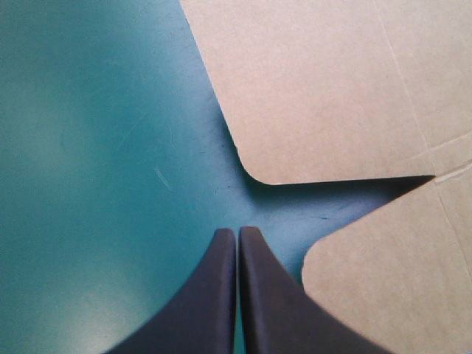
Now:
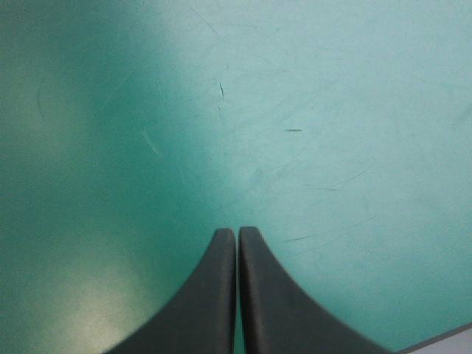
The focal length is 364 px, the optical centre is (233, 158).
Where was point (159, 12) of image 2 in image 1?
[169, 60]
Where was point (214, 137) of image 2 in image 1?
[219, 171]
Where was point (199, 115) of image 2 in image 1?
[205, 152]
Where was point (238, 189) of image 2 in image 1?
[240, 219]
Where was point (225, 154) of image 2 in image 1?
[228, 187]
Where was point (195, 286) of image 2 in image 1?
on the gripper
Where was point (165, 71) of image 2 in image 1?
[175, 112]
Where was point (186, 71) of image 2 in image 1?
[193, 113]
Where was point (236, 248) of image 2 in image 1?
on the gripper
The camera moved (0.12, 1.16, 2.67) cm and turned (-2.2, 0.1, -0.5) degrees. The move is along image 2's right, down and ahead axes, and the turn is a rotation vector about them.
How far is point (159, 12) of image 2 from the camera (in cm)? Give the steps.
Same point in image 1: (169, 60)
Lens distortion: small
Corrected for the turn = (169, 60) rotated by (2.2, -0.1, 0.5) degrees = (169, 44)
Disparity in y = 44 - 12 = 32 px
Pixels from centre = 44 - 158 = -114 px
Depth = (focal length · move down - pixels from centre · move ahead) / disparity = (364 · 1.16 - (-114) · 2.67) / 32 = (422.24 - (-304.38)) / 32 = 726.62 / 32 = 22.7 cm
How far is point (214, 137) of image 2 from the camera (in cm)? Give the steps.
Same point in image 1: (219, 171)
Lens distortion: small
Corrected for the turn = (219, 171) rotated by (2.2, -0.1, 0.5) degrees = (218, 157)
Disparity in y = 157 - 137 = 20 px
Pixels from centre = 157 - 158 = -1 px
Depth = (focal length · move down - pixels from centre · move ahead) / disparity = (364 · 1.16 - (-1) · 2.67) / 20 = (422.24 - (-2.67)) / 20 = 424.91 / 20 = 21.2 cm
